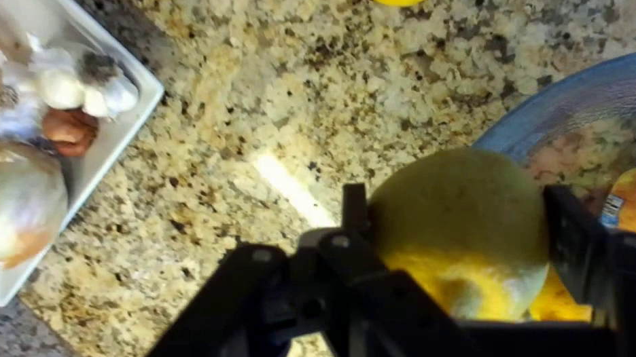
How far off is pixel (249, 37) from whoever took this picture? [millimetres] about 373 mm
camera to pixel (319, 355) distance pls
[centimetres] about 44.1 cm
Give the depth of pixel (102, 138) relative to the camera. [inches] about 15.9 in
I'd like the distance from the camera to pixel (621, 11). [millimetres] about 305 mm
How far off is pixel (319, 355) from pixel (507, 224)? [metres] about 0.334 m
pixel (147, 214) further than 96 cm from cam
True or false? false
